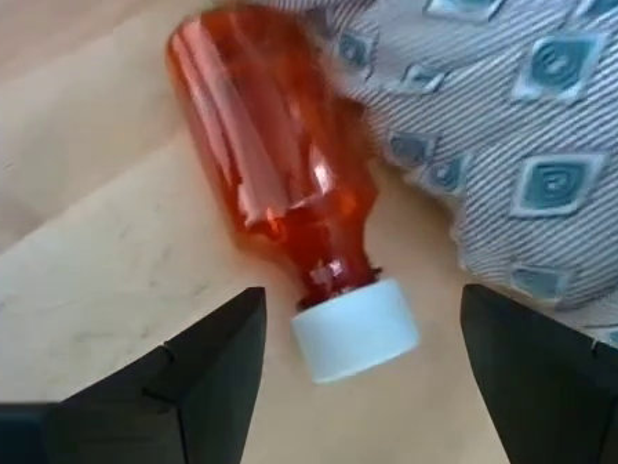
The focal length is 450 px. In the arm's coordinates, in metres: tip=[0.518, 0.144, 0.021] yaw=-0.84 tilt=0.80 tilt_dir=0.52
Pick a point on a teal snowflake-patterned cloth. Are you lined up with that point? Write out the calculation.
Teal snowflake-patterned cloth: pixel (571, 104)
Where the gripper would land if it went straight down: (375, 314)
Offset right in the picture ≈ 0.037 m
Offset up in the picture ≈ 0.042 m
Picture right, in the arm's axes = (cos(yaw), sin(yaw)) = (cos(-0.84), sin(-0.84)) = (0.667, -0.745)
Picture up, in the arm's axes = (-sin(yaw), cos(yaw)) = (0.745, 0.667)
Move = offset right × picture right + offset up × picture up = 0.037 × (0.667, -0.745) + 0.042 × (0.745, 0.667) = (0.056, 0.000) m
Target = tip + move = (0.518, 0.144) + (0.056, 0.000) = (0.574, 0.144) m
Length of the move = √(0.056² + 0.000²) = 0.056 m
Lined up (within 0.02 m)? 0.056 ≥ 0.02, so no
